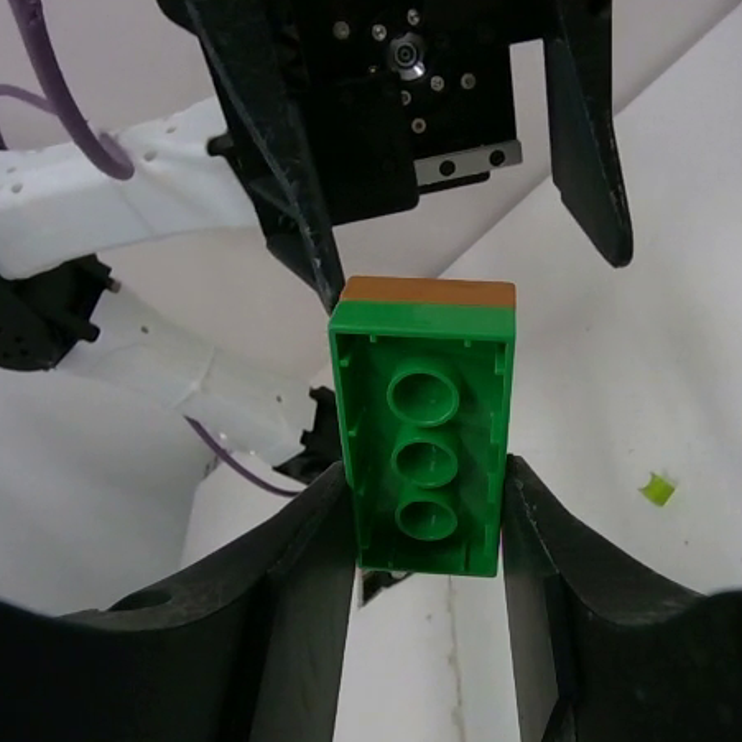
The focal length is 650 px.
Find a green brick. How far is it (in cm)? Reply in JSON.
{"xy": [423, 371], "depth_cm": 11.5}
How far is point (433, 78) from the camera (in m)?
0.233
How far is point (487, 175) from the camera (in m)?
0.254
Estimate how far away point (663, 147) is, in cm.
59.8
